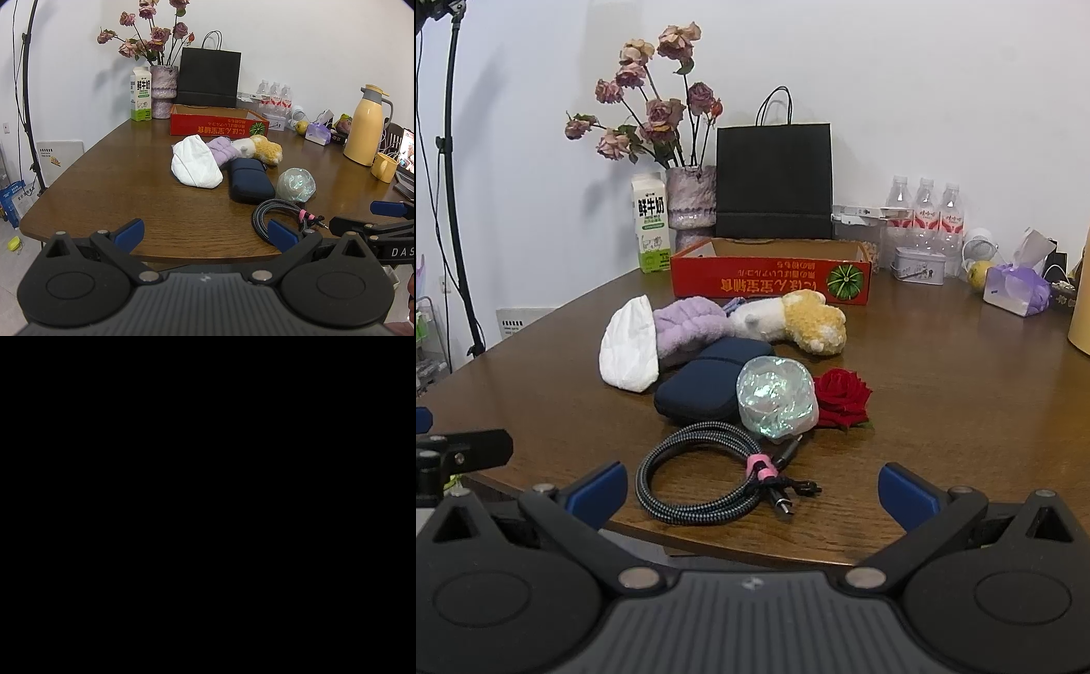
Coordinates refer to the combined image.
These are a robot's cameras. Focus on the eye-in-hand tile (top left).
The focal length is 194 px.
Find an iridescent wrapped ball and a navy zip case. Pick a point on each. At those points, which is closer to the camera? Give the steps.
Iridescent wrapped ball: pixel (296, 185), depth ~ 27.8 cm
Navy zip case: pixel (250, 179), depth ~ 31.8 cm
Comparison: 27.8 < 31.8
Closer: iridescent wrapped ball
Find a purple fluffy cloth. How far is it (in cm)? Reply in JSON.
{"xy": [224, 151], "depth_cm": 36.8}
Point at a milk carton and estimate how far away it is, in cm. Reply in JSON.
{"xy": [141, 96], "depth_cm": 71.0}
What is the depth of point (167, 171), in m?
0.38
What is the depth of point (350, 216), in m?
0.28
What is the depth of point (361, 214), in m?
0.29
